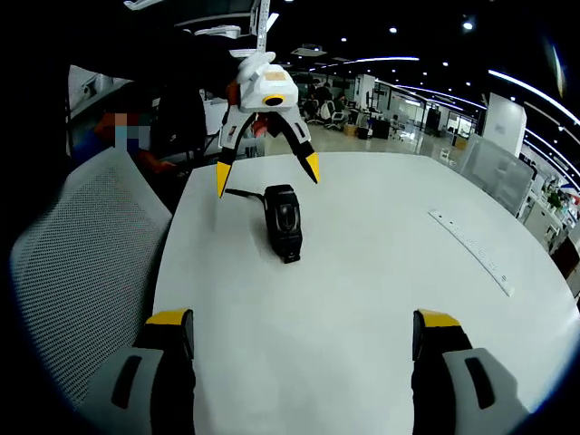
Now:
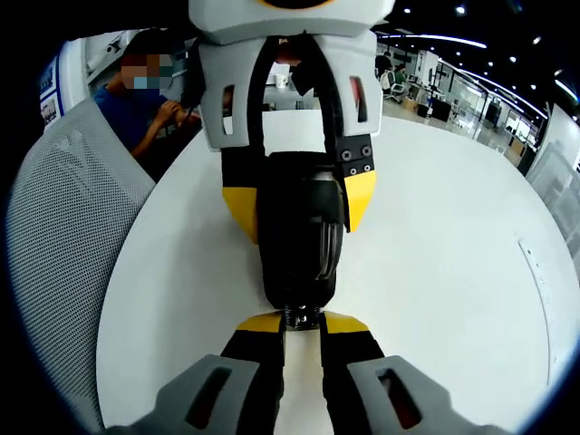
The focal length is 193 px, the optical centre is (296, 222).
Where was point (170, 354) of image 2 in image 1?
[223, 294]
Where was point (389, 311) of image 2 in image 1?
[330, 251]
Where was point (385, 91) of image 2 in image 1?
[326, 120]
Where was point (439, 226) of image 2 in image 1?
[355, 213]
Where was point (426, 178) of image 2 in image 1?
[348, 190]
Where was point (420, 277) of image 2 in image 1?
[344, 236]
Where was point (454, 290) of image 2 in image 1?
[369, 240]
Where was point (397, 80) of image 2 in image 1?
[337, 108]
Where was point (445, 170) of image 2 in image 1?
[364, 183]
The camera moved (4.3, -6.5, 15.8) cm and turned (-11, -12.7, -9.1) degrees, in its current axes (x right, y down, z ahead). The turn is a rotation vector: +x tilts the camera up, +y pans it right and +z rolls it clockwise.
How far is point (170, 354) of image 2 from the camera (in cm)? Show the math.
Match in image 1: (223, 294)
Lens distortion: too large to triangulate
Depth by eye ~ 9.5 cm
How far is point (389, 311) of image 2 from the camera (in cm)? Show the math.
Match in image 1: (330, 251)
Lens distortion: too large to triangulate
Depth by eye ~ 12.2 cm
